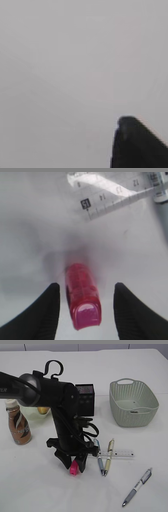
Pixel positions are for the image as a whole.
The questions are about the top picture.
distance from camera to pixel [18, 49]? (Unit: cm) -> 37.7 cm.
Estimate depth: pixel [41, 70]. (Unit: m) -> 0.379 m.
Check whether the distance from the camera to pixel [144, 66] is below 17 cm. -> No.
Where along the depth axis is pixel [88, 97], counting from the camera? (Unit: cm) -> 38.3 cm.
